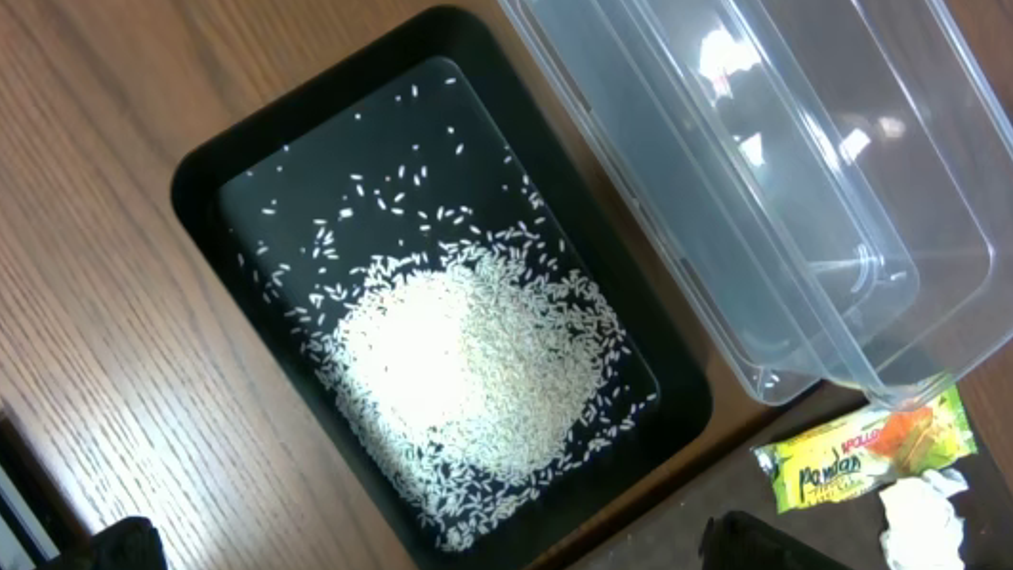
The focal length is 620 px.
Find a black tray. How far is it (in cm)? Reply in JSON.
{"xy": [231, 178], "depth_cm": 33.6}
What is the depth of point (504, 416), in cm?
35.9
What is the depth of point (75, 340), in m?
0.327
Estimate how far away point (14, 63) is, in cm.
32.3
